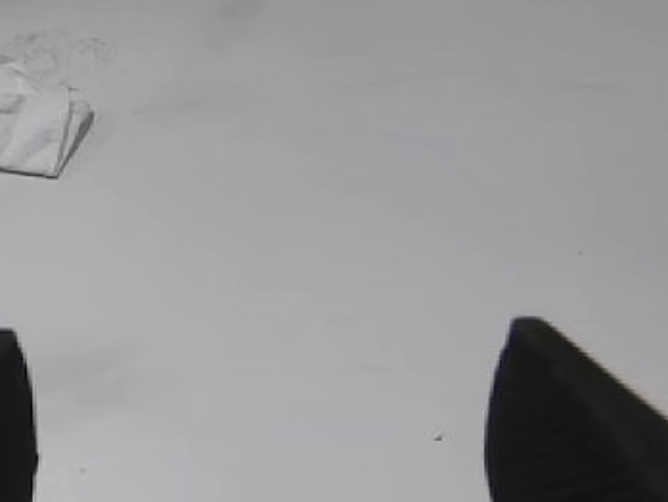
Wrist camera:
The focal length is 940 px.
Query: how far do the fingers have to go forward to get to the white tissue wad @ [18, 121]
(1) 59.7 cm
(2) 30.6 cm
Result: 2
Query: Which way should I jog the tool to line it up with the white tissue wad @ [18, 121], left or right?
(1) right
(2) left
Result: 2
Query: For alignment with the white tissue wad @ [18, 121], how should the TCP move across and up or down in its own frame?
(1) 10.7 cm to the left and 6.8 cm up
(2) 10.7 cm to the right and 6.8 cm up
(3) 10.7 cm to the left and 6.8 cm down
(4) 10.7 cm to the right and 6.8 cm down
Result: 3
